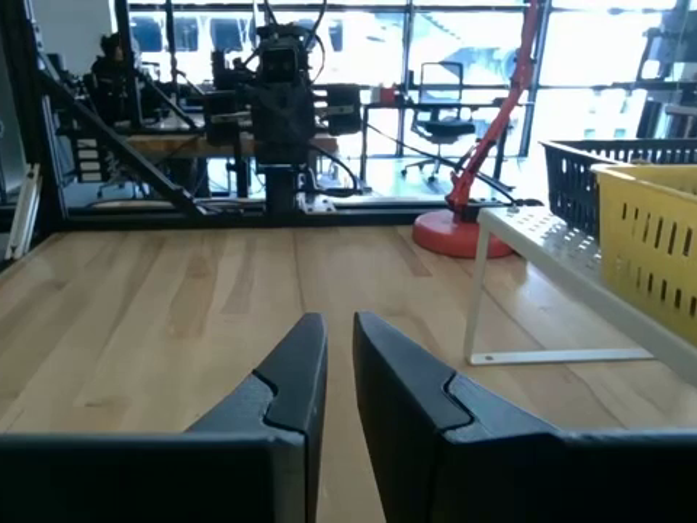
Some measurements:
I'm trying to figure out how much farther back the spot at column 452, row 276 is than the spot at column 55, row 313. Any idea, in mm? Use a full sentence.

The depth gap between the spot at column 55, row 313 and the farther spot at column 452, row 276 is 132 millimeters.

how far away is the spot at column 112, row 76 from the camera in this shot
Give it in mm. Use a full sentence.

Along the camera's viewing axis, the spot at column 112, row 76 is 1552 millimeters out.

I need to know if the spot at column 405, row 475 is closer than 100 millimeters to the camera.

yep

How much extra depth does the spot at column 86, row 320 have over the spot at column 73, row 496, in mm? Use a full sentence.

The extra depth of the spot at column 86, row 320 over the spot at column 73, row 496 is 419 millimeters.

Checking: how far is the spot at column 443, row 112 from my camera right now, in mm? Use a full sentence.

In this image, the depth of the spot at column 443, row 112 is roughly 4452 millimeters.

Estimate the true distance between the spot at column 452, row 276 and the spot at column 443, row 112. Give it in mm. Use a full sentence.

The real-world distance between the spot at column 452, row 276 and the spot at column 443, row 112 is approximately 4171 millimeters.

